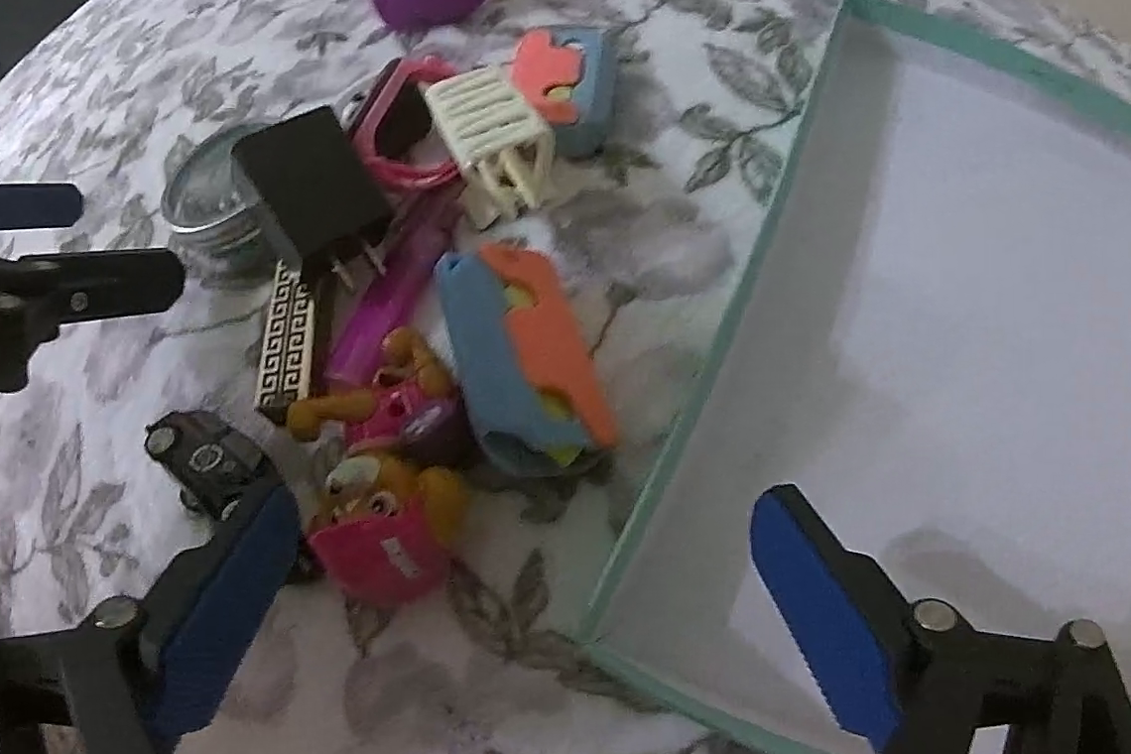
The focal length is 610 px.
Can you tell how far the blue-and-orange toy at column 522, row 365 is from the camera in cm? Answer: Roughly 15.8 centimeters
